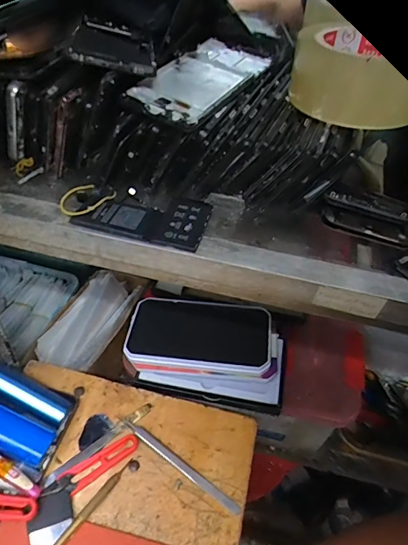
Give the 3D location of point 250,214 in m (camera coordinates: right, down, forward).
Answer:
(0.040, -0.050, 0.349)

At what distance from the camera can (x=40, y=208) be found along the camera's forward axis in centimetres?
33.5

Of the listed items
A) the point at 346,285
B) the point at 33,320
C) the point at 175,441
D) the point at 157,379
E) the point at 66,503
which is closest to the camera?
the point at 346,285

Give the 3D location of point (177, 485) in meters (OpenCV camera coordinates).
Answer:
(-0.026, 0.213, 0.405)

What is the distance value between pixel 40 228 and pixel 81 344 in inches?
12.10

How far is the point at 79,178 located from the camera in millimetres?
368

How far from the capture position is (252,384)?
470 mm

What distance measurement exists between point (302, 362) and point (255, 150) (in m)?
0.34

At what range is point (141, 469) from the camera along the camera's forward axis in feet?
1.36

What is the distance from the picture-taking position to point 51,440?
0.41 metres

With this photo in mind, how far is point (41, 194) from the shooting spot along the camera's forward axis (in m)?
0.35

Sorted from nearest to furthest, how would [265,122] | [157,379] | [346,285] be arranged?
[346,285], [265,122], [157,379]

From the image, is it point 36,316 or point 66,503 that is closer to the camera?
point 66,503

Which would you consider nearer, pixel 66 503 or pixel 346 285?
pixel 346 285

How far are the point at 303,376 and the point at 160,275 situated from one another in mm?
293

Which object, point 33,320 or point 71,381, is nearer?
point 71,381

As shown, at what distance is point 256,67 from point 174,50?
0.07 m

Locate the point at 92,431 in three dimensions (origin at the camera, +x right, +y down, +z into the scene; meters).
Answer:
(-0.121, 0.172, 0.438)

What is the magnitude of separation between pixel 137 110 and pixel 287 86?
0.452 ft

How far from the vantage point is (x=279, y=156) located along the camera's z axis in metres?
0.32

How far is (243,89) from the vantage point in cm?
34.6

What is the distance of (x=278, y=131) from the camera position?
1.060 feet

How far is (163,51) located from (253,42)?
0.328ft
